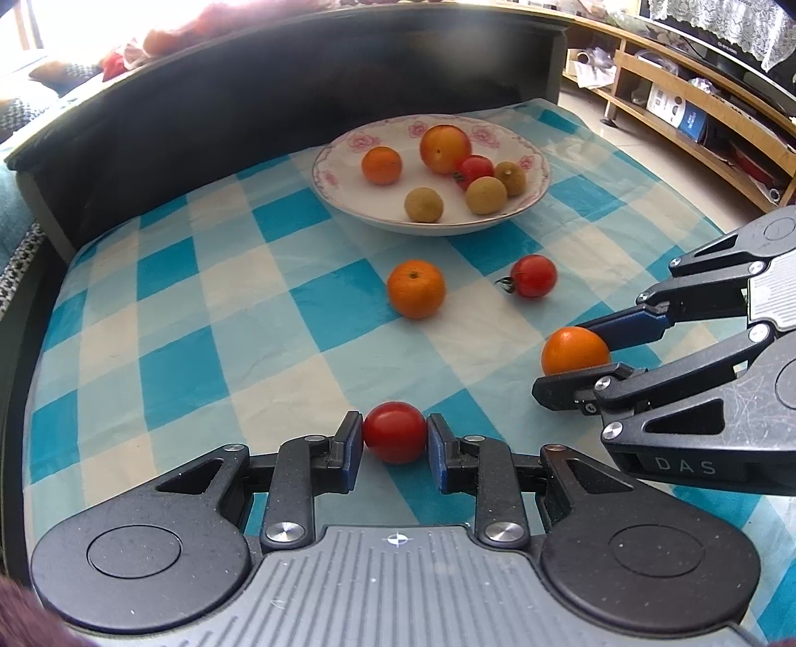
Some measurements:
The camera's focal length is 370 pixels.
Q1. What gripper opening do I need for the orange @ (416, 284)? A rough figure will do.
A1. 3 cm

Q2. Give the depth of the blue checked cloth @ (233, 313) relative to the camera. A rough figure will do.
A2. 21 cm

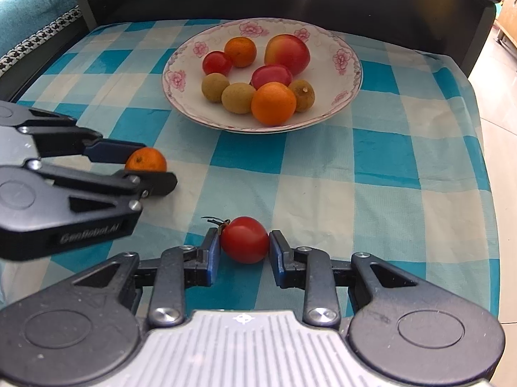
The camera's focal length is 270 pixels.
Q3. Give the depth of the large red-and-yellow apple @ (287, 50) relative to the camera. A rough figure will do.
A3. 21 cm

